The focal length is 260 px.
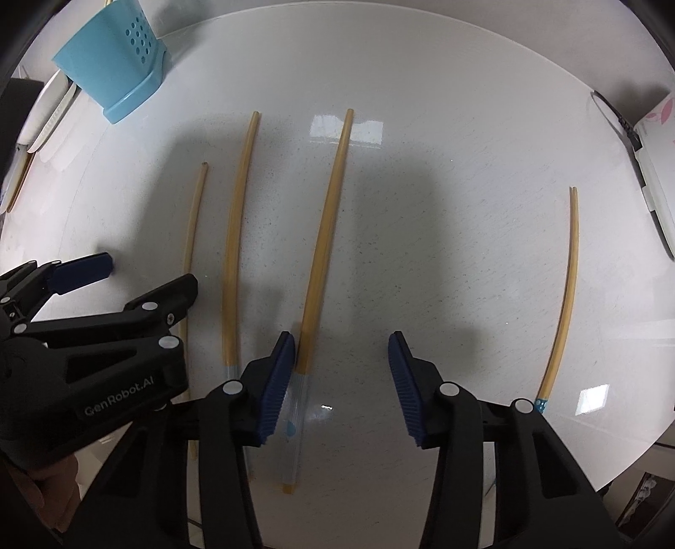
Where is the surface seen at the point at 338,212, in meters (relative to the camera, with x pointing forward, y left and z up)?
(0.140, 0.003, 0.034)

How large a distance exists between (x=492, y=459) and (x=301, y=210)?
0.20m

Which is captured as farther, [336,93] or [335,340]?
[336,93]

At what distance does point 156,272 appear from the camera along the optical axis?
135 mm

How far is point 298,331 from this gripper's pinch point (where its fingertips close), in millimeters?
25

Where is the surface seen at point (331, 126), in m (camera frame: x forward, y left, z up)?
(0.150, 0.008, 0.096)

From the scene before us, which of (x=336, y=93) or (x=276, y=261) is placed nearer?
(x=276, y=261)

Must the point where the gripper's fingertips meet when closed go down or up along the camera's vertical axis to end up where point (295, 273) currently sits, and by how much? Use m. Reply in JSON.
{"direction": "up", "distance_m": 0.038}

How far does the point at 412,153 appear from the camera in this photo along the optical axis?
0.480ft

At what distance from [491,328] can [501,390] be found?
0.131 feet

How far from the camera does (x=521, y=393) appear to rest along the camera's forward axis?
0.400 feet

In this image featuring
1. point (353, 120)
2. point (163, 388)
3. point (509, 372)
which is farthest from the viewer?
point (353, 120)

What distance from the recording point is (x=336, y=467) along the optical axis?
0.384ft

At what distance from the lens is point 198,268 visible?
0.14m

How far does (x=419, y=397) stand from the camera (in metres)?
0.07

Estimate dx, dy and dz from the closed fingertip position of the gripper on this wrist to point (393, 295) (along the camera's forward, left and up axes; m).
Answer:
(0.003, -0.024, 0.026)

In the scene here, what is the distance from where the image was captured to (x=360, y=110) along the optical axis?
0.15 metres

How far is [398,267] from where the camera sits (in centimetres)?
13.5

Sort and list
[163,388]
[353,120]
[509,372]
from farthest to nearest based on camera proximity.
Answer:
[353,120], [509,372], [163,388]

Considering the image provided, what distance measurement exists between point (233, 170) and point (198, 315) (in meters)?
0.09

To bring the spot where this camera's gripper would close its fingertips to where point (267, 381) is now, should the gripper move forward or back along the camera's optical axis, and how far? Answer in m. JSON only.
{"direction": "back", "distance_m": 0.052}

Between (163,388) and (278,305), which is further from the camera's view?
(278,305)

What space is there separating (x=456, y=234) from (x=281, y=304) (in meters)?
0.10

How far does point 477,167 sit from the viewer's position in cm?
14.5

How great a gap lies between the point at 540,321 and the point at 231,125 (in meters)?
0.25

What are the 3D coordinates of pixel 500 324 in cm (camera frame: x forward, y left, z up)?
(12.9, -9.1, -2.9)

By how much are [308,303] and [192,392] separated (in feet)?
0.30
